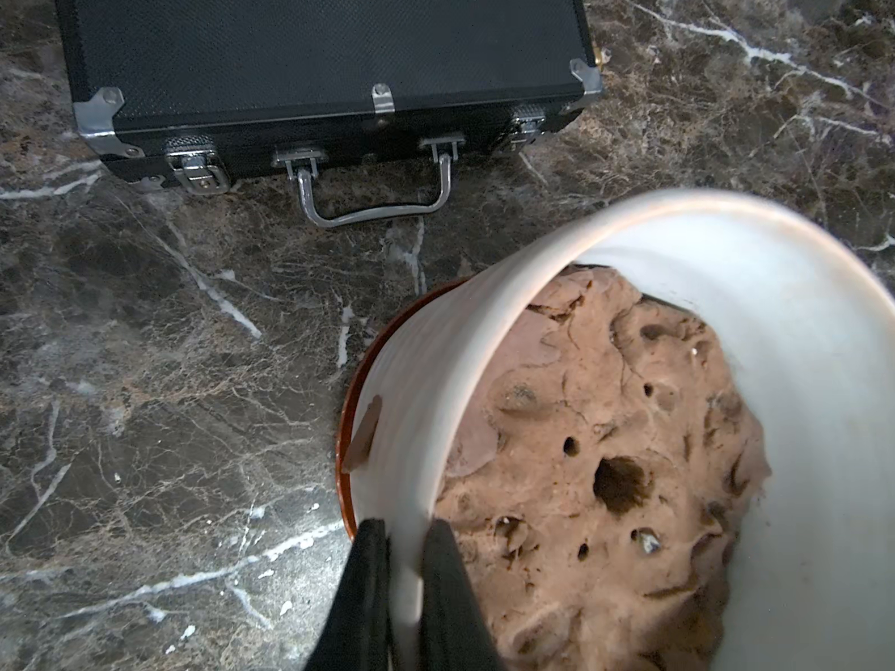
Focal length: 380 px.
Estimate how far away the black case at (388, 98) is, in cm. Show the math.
Actual size ≈ 29.0 cm
Edge pixels: (72, 98), (592, 98)
Apparent size = 592 - 72 = 520 px
Distance = focal length * actual size / apparent size = 380 * 29.0 / 520 = 21.2 cm
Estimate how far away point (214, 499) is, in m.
0.23
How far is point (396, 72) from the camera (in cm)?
21.8
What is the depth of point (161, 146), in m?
0.20
